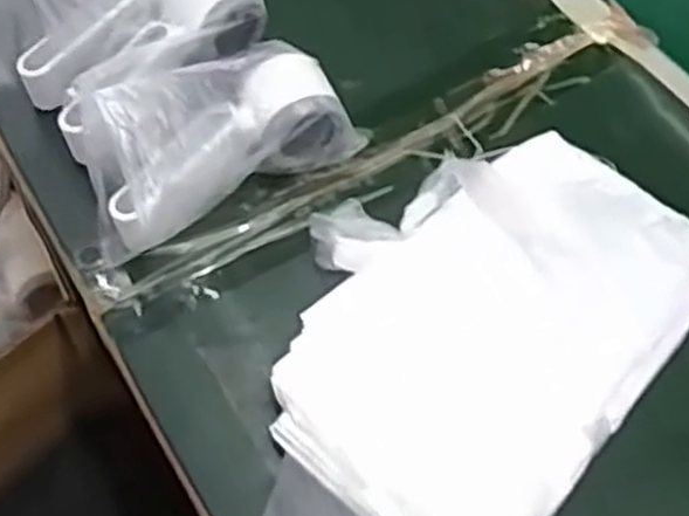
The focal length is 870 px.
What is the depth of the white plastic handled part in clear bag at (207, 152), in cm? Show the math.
Edges: (93, 187), (328, 76)
True size ~ 16.2 cm
Apparent size = sqrt((328 - 93)**2 + (187 - 76)**2) = 260 px
Depth = focal length * true size / apparent size = 870 * 16.2 / 260 = 54.2 cm
